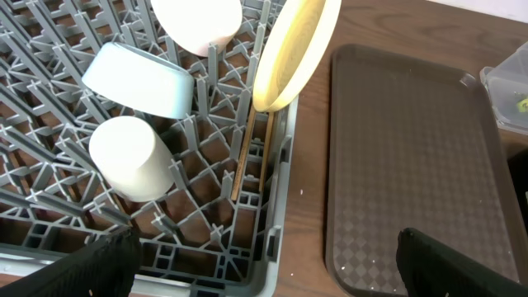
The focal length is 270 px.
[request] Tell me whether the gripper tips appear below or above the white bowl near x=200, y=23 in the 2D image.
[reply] Below.
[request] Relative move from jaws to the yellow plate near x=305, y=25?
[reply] 50 mm to the right; 64 mm up; 299 mm forward.
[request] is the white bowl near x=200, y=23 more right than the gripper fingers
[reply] Nope.
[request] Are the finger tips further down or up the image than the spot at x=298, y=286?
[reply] Up.
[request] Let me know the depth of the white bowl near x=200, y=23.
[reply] 310 mm.
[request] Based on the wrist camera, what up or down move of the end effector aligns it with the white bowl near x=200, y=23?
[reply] 67 mm up.
